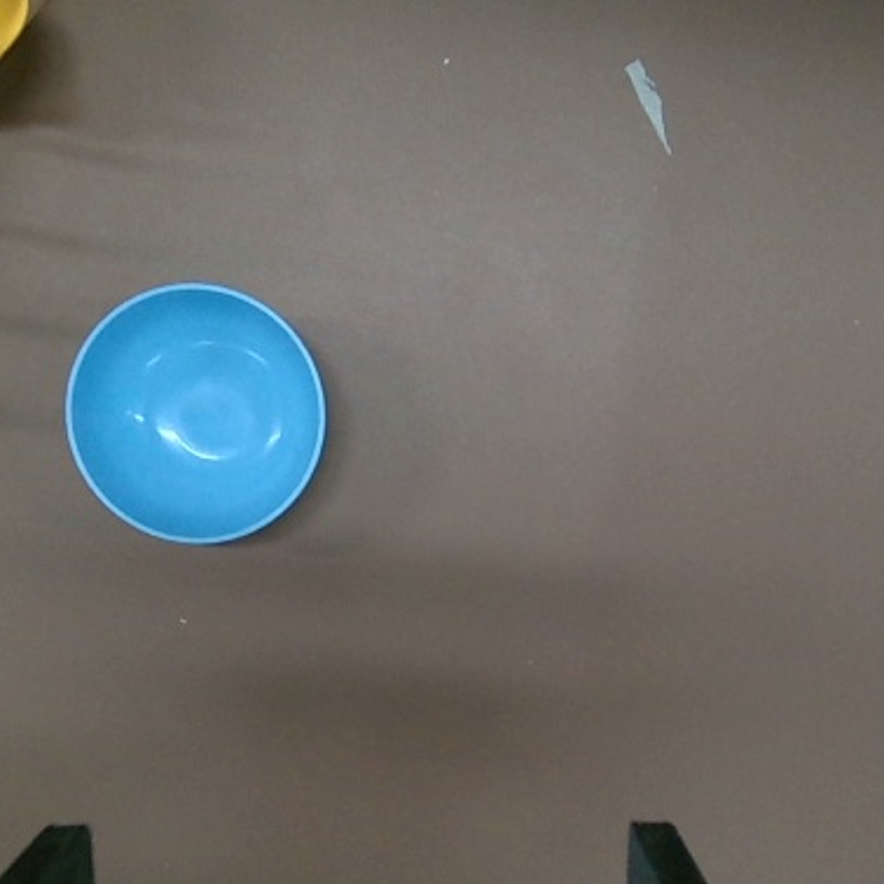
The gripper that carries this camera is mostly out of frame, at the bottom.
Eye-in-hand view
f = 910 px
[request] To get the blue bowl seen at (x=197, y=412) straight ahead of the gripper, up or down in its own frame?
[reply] up
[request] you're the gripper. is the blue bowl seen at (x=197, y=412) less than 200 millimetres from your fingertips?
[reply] no
